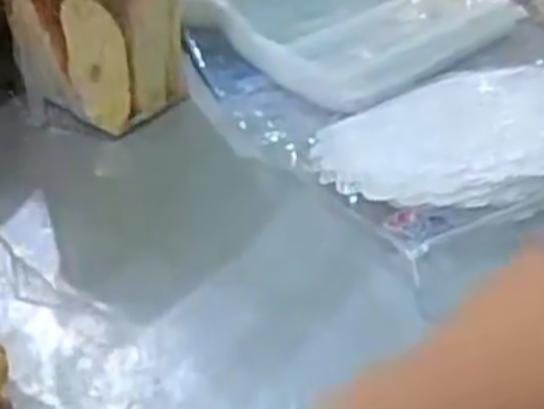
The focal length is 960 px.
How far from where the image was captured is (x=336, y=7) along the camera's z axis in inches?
28.74

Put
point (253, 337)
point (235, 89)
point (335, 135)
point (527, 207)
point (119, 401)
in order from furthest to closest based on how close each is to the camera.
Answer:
point (235, 89) > point (335, 135) > point (527, 207) > point (253, 337) > point (119, 401)

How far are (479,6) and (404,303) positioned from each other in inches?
12.23

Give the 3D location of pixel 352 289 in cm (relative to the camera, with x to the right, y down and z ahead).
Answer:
(4.4, 4.6, 52.6)

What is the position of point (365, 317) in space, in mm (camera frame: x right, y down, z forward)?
(50, 60, 516)

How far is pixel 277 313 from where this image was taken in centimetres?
51.7

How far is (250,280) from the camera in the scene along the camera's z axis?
0.538 meters

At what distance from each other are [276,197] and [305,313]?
94 millimetres

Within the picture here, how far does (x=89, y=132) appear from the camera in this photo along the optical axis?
2.103ft

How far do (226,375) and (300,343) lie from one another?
4.8 cm

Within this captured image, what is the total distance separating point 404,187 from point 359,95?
12.4cm

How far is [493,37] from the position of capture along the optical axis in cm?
73.0

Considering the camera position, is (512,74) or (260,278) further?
(512,74)

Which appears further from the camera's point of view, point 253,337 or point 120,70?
point 120,70

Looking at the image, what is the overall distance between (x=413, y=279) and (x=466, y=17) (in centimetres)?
28.4

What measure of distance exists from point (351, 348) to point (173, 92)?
0.880 ft

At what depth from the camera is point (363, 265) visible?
1.743 feet

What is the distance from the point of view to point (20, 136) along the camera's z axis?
0.639 metres

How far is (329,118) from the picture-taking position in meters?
0.645

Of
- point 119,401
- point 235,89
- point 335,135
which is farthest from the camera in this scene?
point 235,89

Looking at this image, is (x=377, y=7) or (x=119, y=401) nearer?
(x=119, y=401)

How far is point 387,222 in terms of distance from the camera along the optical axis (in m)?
0.542

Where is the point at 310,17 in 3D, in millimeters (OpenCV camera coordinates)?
(29, -141, 717)
